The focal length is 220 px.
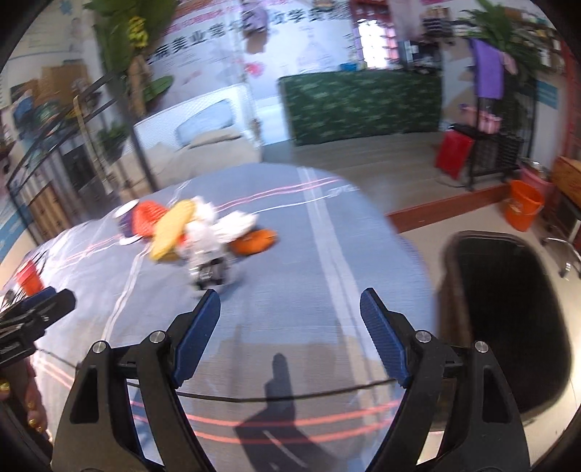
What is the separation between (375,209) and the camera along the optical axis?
0.297m

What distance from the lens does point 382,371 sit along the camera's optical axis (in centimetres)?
13.2

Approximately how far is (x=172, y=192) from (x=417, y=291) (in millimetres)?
565

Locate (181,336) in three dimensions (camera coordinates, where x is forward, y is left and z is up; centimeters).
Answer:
(7.1, 4.2, -3.8)

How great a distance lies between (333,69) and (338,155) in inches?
47.20

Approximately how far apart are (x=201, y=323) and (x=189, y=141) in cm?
182.6

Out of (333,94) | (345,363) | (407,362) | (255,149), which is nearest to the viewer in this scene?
(407,362)

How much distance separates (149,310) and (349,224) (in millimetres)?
281

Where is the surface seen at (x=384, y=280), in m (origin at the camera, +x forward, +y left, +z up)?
(0.197, -0.087, -0.042)

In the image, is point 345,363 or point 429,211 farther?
point 429,211

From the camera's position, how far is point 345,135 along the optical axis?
80.53 inches

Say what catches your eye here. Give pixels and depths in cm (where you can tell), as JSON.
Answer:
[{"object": "dark trash bin", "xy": [508, 320]}, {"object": "orange bucket", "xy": [523, 205]}, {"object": "orange peel", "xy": [254, 240], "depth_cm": 28.1}, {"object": "black rack", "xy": [497, 152]}, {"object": "clear wrapper", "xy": [208, 267]}]

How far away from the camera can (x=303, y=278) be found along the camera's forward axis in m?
0.225

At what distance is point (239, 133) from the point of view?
145.4 cm

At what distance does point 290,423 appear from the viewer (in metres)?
0.114

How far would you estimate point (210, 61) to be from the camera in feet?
5.679

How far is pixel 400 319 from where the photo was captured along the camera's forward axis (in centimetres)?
8.1

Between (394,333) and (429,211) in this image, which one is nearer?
(394,333)
